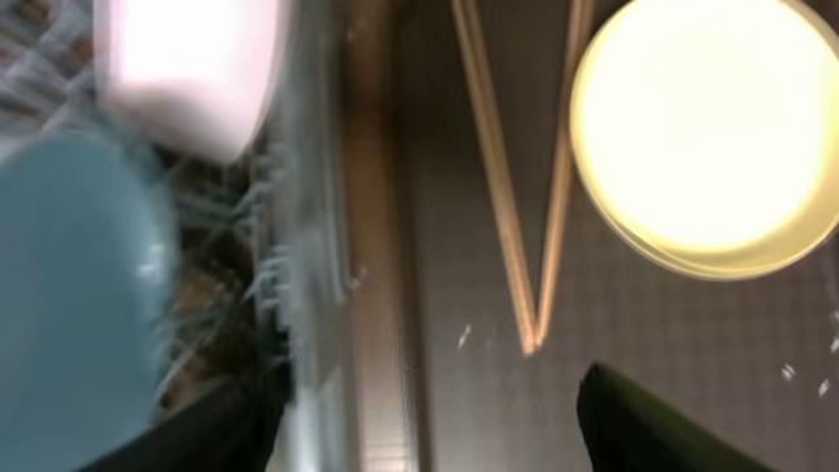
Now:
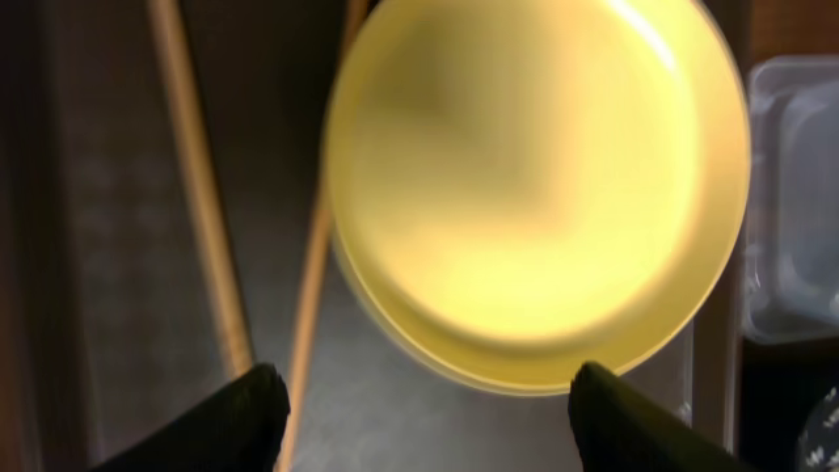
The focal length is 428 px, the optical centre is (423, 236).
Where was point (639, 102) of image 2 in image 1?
[763, 85]
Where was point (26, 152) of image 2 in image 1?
[390, 133]
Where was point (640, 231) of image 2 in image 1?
[777, 174]
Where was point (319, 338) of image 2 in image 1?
[557, 248]
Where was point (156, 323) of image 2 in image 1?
[457, 235]
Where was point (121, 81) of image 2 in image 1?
[438, 91]
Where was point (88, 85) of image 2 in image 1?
[421, 94]
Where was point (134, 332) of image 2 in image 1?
[445, 241]
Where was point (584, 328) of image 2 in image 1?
[743, 245]
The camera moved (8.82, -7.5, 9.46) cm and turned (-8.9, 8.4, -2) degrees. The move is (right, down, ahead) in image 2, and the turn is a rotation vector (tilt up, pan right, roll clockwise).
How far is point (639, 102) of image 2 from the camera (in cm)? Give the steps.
Same point in image 1: (763, 85)
Lens distortion: small
Without the rotation = (763, 85) rotated by (8.9, -8.4, 2) degrees = (694, 36)
Disparity in y = 36 - 102 = -66 px
Pixels from centre = 36 - 236 = -200 px
Depth = (focal length × move down - pixels from centre × move ahead) / disparity = (428 × (-7.5) - (-200) × 9.46) / (-66) = (-3210 - (-1892)) / (-66) = -1318 / (-66) = 20.0 cm
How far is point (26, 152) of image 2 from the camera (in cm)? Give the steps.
Same point in image 1: (390, 133)
Lens distortion: small
Without the rotation = (390, 133) rotated by (8.9, -8.4, 2) degrees = (327, 54)
Disparity in x = 327 - 26 = 301 px
Pixels from centre = 327 - 423 = -96 px
Depth = (focal length × move right - pixels from centre × move ahead) / disparity = (428 × 8.82 - (-96) × 9.46) / 301 = (3774.96 - (-908.16)) / 301 = 4683.12 / 301 = 15.6 cm
